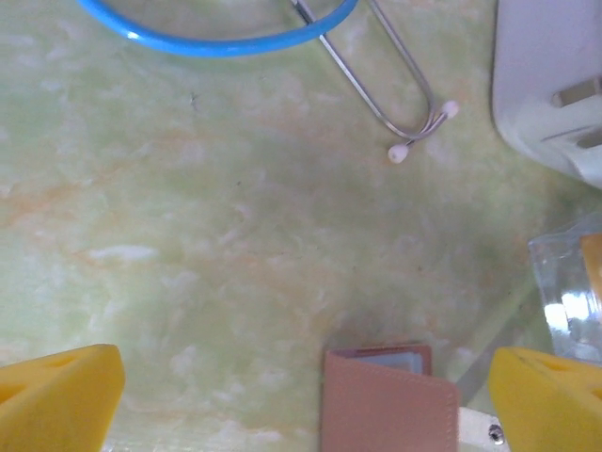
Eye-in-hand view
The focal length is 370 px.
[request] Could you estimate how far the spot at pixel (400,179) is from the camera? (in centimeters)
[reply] around 25.8cm
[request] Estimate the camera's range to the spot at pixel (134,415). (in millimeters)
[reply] around 178mm
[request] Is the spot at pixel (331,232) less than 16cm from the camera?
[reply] no
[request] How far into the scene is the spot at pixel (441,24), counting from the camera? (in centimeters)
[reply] around 28.9cm
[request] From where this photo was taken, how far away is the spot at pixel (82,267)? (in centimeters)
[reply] around 17.5cm
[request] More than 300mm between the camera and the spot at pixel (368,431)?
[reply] no
